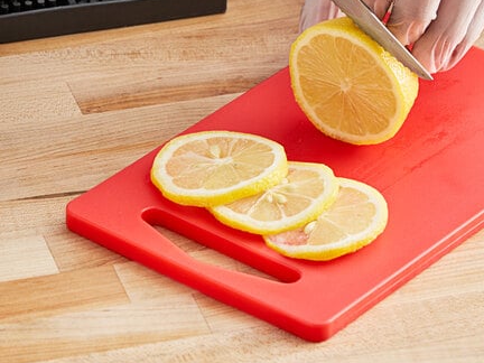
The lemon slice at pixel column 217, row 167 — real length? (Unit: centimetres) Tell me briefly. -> around 6.0 cm
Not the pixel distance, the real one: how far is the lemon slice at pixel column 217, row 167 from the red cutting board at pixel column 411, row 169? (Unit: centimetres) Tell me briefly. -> Best guess: 8.9 cm.
